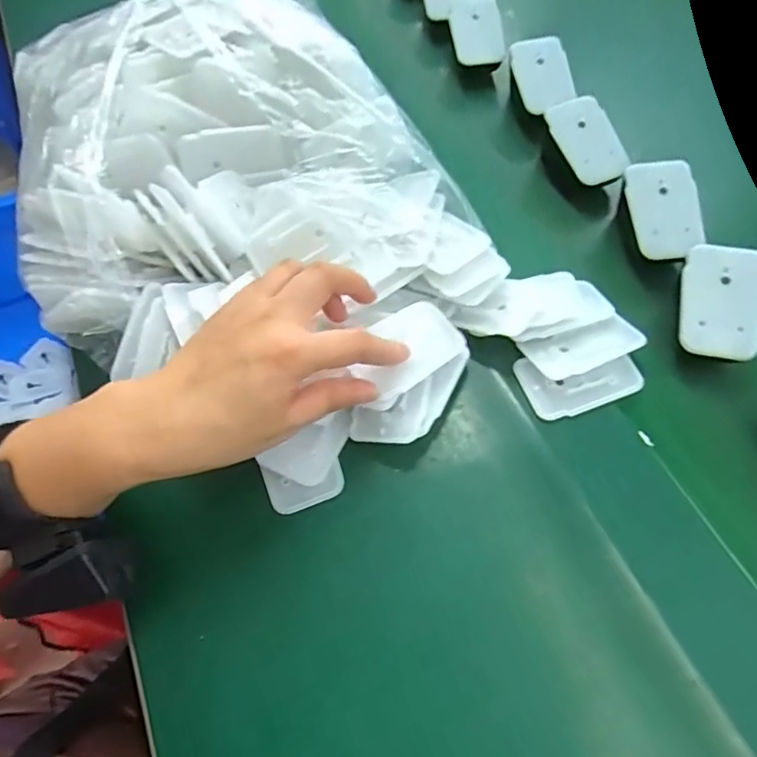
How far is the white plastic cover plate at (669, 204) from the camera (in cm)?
36.2
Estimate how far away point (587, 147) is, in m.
0.397
